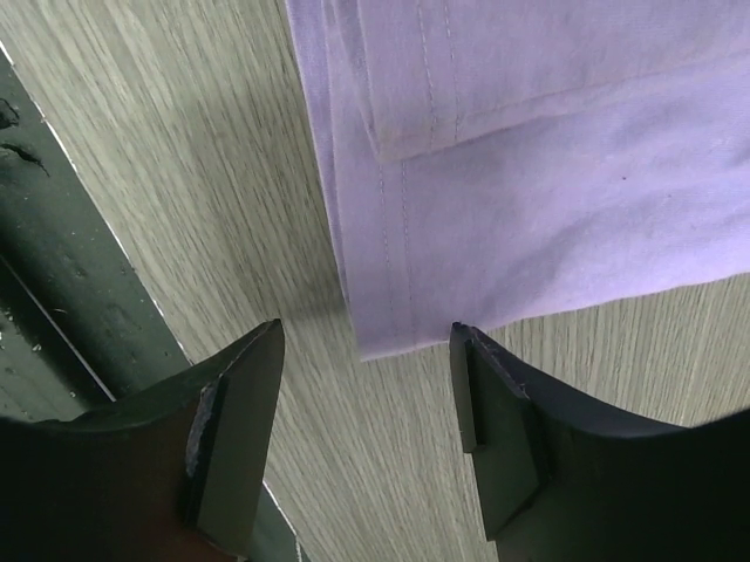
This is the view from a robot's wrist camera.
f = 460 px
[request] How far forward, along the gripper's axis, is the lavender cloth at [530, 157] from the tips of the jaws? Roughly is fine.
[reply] about 32 mm
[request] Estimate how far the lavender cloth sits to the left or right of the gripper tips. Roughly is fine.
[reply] right 48 mm
